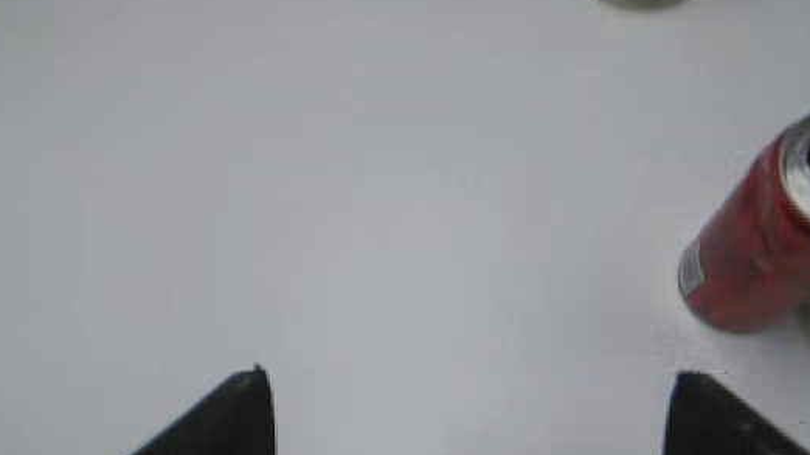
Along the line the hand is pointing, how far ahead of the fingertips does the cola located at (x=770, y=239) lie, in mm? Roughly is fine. About 152 millimetres
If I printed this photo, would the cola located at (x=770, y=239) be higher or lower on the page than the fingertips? Higher
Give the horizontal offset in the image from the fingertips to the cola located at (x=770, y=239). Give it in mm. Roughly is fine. Right by 110 millimetres
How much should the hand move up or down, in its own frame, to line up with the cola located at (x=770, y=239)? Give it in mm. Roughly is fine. Down by 30 millimetres
